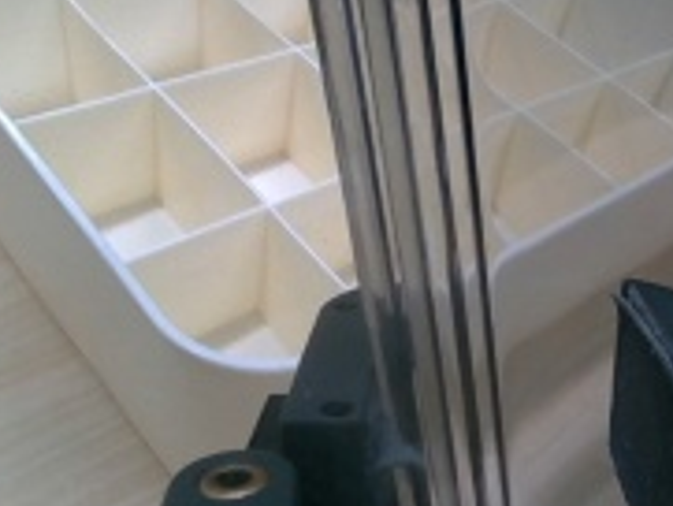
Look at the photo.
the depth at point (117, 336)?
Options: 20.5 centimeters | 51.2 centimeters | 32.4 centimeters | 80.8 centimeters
20.5 centimeters
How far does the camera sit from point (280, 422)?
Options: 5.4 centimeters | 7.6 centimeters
7.6 centimeters
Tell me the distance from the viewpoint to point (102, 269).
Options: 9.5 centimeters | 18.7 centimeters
18.7 centimeters
